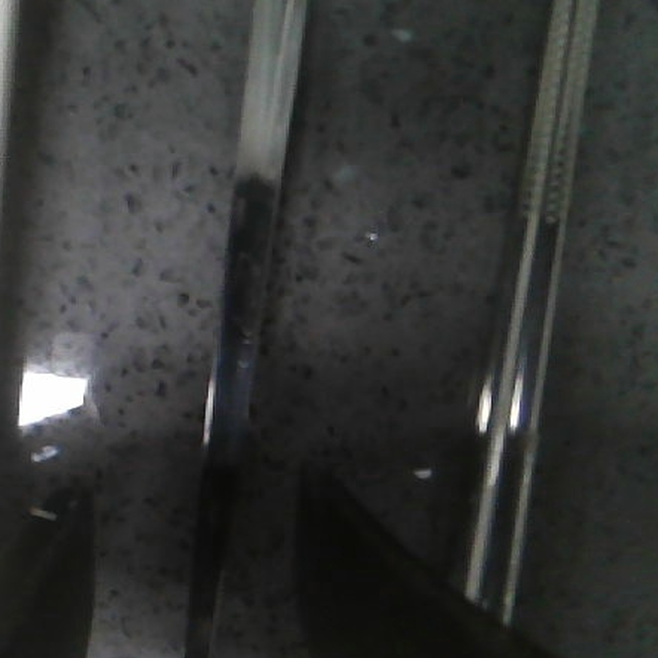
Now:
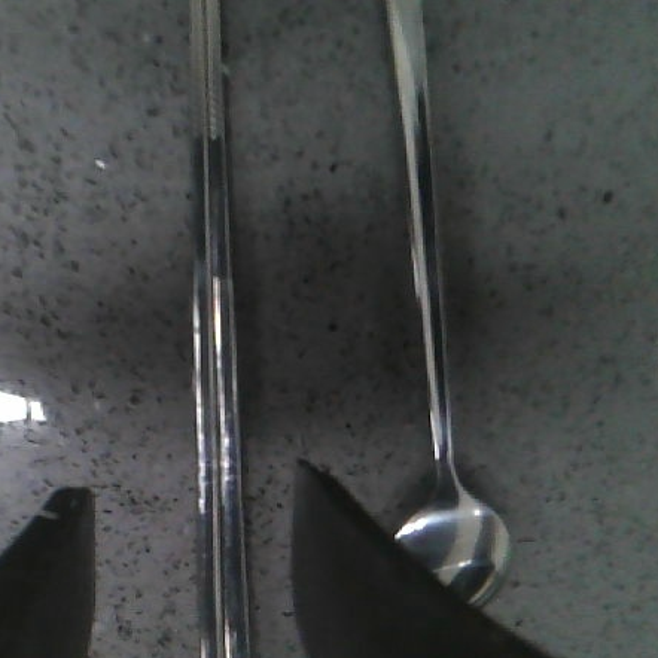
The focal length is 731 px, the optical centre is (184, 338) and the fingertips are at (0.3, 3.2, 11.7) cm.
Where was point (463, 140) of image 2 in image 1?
out of view
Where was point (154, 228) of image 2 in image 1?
[428, 337]
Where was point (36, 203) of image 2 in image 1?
[272, 276]
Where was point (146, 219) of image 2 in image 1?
[420, 323]
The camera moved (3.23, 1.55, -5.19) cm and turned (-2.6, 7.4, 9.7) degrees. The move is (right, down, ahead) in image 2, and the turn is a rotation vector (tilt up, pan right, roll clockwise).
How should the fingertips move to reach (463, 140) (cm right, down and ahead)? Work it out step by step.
Match in image 1: out of view, so can't triangulate
Depth ≈ 18.8 cm
Right of the camera = (x − centre x) × depth ÷ focal length = (463 − 184) × 18.8 ÷ 731 = 7.2 cm
Down from the camera = (y − centre y) × depth ÷ focal length = (140 − 338) × 18.8 ÷ 731 = -5.1 cm
From the fingertips = (right, down, depth) − fingertips = (7.2, -5.1, 18.8) − (0.3, 3.2, 11.7) = (6.9, -8.3, 7.1) cm
Between the fingers? no
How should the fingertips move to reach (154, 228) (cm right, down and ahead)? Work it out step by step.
Match in image 1: (428, 337)
Lens distortion: small
Corrected for the turn = (428, 337) rotated by (2.6, -7.4, -9.7) degrees = (321, 272)
Parallax in x = 321 − 154 = 167 px
Pixels from centre = 321 − 184 = 137 px
Depth = (focal length × move right − pixels from centre × move ahead) ÷ parallax = (731 × 3.23 − 137 × (-5.19)) ÷ 167 = (2361.13 − (-711.03)) ÷ 167 = 3072.16 ÷ 167 = 18.4 cm
Right of the camera = (x − centre x) × depth ÷ focal length = (154 − 184) × 18.4 ÷ 731 = -0.8 cm
Down from the camera = (y − centre y) × depth ÷ focal length = (228 − 338) × 18.4 ÷ 731 = -2.8 cm
From the fingertips = (right, down, depth) − fingertips = (-0.8, -2.8, 18.4) − (0.3, 3.2, 11.7) = (-1.1, -6.0, 6.7) cm
Between the fingers? no
